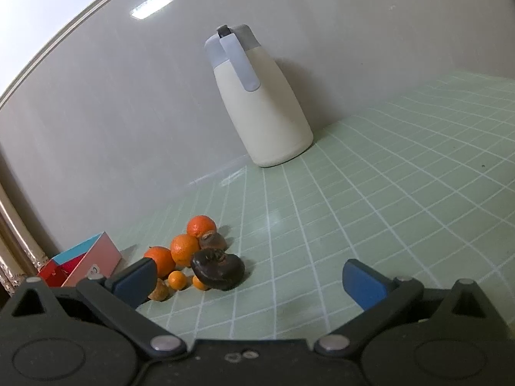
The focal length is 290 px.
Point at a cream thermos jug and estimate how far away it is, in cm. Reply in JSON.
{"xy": [261, 103], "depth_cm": 46.2}
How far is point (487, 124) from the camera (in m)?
0.26
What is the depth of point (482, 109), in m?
0.30
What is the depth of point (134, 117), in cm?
61.8
